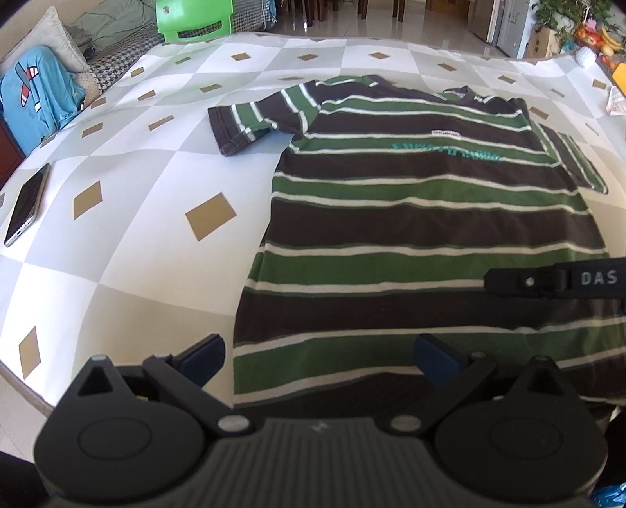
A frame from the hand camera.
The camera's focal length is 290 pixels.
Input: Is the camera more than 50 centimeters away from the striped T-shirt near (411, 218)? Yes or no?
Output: no
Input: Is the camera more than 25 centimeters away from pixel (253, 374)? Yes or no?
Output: no
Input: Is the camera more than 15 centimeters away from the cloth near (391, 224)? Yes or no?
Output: yes
